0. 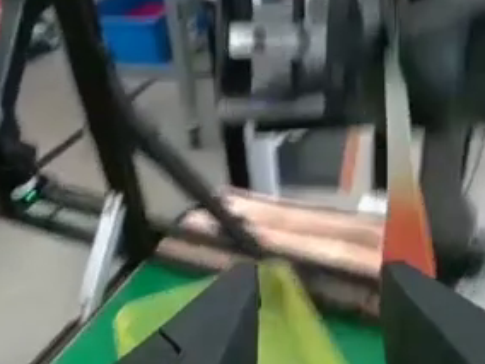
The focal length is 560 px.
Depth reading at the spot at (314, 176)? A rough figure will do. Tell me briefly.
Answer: The spot at (314, 176) is at a depth of 2.07 meters.
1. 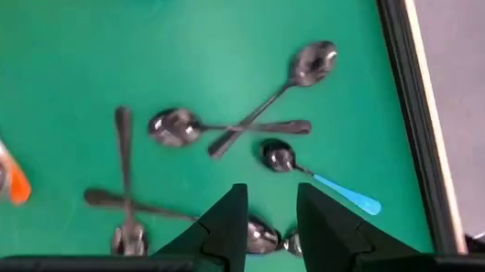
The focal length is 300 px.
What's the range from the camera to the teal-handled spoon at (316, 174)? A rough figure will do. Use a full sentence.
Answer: Measured from the camera, the teal-handled spoon at (316, 174) is 0.34 meters away.
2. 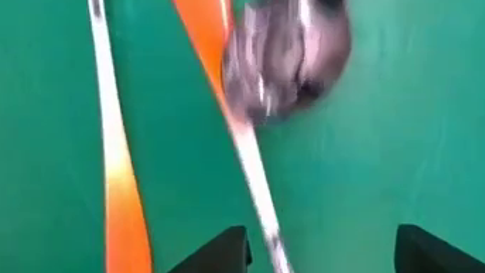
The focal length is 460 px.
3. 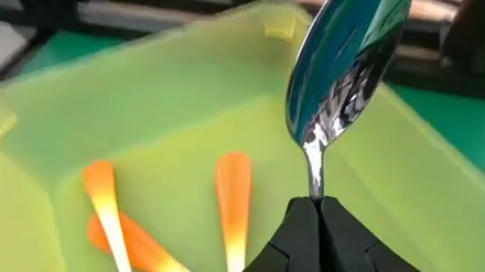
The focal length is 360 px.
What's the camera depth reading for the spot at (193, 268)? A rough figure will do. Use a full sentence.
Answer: The distance from the camera to the spot at (193, 268) is 0.19 meters.
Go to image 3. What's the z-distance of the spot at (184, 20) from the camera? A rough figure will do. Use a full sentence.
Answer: The spot at (184, 20) lies at roughly 0.32 meters from the camera.
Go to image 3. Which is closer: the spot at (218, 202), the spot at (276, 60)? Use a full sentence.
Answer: Of the spot at (218, 202) and the spot at (276, 60), the one in front from the camera's view is the spot at (218, 202).
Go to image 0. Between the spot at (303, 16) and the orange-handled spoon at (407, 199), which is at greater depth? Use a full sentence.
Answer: As for the spot at (303, 16) and the orange-handled spoon at (407, 199), the farther away is the spot at (303, 16).
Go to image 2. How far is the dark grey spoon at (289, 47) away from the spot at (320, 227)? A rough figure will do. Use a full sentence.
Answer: The vector from the dark grey spoon at (289, 47) to the spot at (320, 227) has a length of 0.07 meters.
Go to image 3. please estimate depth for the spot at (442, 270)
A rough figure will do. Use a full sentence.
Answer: The spot at (442, 270) appears at a camera distance of 0.17 meters.
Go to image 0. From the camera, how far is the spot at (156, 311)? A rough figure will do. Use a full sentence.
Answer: The distance from the camera to the spot at (156, 311) is 0.59 meters.
